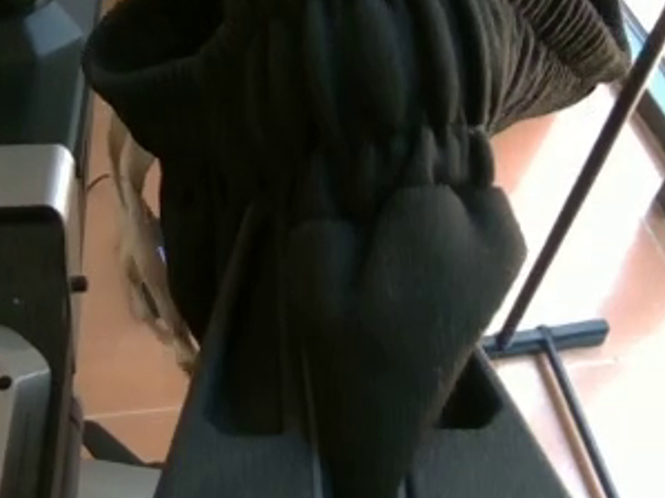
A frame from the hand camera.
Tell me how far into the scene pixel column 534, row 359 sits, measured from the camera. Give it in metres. 1.381 metres
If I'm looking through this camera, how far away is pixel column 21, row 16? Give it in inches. 19.4 inches
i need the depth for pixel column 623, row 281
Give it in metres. 1.487 metres
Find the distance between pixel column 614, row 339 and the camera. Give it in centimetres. 140.0 centimetres
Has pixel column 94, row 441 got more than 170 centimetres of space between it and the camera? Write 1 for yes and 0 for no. 0
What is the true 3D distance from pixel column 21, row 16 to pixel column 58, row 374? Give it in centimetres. 27.3 centimetres
